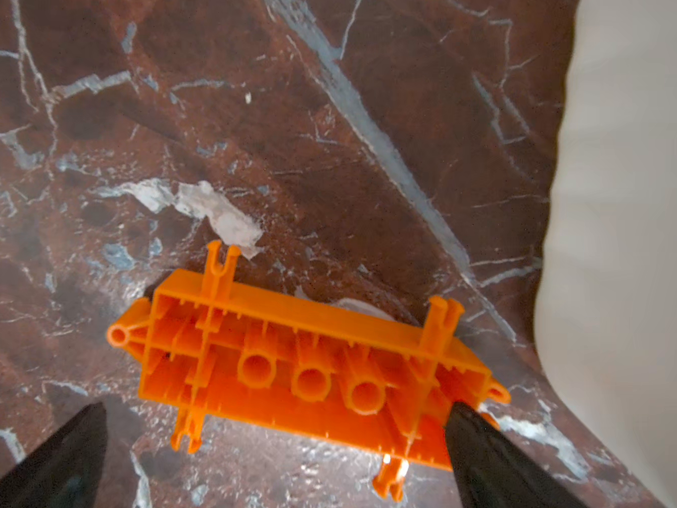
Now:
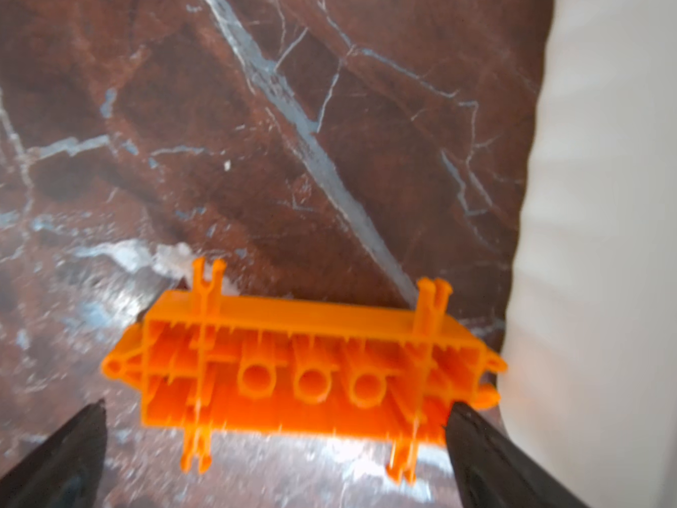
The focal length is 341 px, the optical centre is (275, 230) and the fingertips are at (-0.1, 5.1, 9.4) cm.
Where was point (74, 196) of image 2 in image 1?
[97, 135]
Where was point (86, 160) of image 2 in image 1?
[108, 98]
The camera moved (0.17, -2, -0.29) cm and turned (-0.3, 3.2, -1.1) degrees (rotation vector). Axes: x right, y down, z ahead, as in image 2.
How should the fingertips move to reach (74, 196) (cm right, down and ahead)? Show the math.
Same point in image 1: (97, 135)
Lens distortion: small
With the camera's turn undone = (97, 135) rotated by (0.3, -3.2, 1.1) degrees = (74, 126)
Disparity in y = 126 - 196 = -70 px
Pixels from centre = 126 - 230 = -104 px
Depth = (focal length * move down - pixels from centre * move ahead) / disparity = (341 * (-2) - (-104) * (-0.29)) / (-70) = (-682 - 30.16) / (-70) = -712.16 / (-70) = 10.2 cm
Right of the camera = (x - centre x) * depth / focal length = (74 - 275) * 10.2 / 341 = -6.0 cm
Down from the camera = (y - centre y) * depth / focal length = (196 - 230) * 10.2 / 341 = -1.0 cm
From the fingertips = (right, down, depth) - fingertips = (-6.0, -1.0, 10.2) - (-0.1, 5.1, 9.4) = (-5.9, -6.1, 0.8) cm
Between the fingers? no
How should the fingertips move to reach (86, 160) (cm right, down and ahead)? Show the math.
Same point in image 1: (108, 98)
Lens distortion: small
With the camera's turn undone = (108, 98) rotated by (0.3, -3.2, 1.1) degrees = (86, 89)
Disparity in y = 89 - 160 = -71 px
Pixels from centre = 89 - 230 = -141 px
Depth = (focal length * move down - pixels from centre * move ahead) / disparity = (341 * (-2) - (-141) * (-0.29)) / (-71) = (-682 - 40.89) / (-71) = -722.89 / (-71) = 10.2 cm
Right of the camera = (x - centre x) * depth / focal length = (86 - 275) * 10.2 / 341 = -5.7 cm
Down from the camera = (y - centre y) * depth / focal length = (160 - 230) * 10.2 / 341 = -2.1 cm
From the fingertips = (right, down, depth) - fingertips = (-5.7, -2.1, 10.2) - (-0.1, 5.1, 9.4) = (-5.6, -7.2, 0.8) cm
Between the fingers? no
